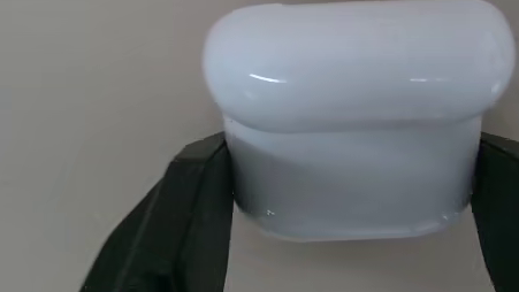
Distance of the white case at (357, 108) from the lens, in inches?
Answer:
2.8 inches
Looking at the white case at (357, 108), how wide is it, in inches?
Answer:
1.8 inches
